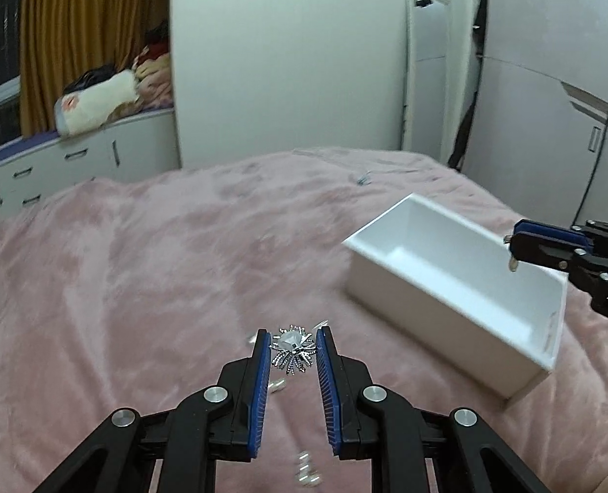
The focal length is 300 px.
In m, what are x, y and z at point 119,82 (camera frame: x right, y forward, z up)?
(-0.863, 1.079, 0.805)

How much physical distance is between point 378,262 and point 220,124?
1.055 meters

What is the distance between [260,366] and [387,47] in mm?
1681

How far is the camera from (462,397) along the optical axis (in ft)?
0.938

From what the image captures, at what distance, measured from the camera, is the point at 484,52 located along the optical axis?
1.363 m

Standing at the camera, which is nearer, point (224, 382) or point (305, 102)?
point (224, 382)

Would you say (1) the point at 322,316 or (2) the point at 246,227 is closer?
(1) the point at 322,316

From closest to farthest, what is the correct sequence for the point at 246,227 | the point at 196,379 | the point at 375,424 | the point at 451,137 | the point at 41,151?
the point at 375,424
the point at 196,379
the point at 246,227
the point at 41,151
the point at 451,137

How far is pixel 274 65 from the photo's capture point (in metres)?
1.118

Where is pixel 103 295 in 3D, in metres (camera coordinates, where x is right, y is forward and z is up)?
(-0.281, 0.350, -0.066)

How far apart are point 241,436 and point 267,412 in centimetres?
23.4

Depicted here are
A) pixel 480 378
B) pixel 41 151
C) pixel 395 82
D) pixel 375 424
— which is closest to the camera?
pixel 375 424

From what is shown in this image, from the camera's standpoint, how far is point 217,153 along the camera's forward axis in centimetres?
120.5

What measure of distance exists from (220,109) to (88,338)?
1072 millimetres

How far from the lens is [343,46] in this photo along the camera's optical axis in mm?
1199

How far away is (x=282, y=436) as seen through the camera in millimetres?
245

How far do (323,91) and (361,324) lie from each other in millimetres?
1249

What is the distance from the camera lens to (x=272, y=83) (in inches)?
45.89

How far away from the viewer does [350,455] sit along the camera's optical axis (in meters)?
0.064

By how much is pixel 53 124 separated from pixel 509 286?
2185 mm

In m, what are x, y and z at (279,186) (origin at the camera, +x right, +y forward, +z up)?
(-0.052, 0.636, 0.129)

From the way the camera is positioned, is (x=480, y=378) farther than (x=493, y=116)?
No

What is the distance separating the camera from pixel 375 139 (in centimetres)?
158.3
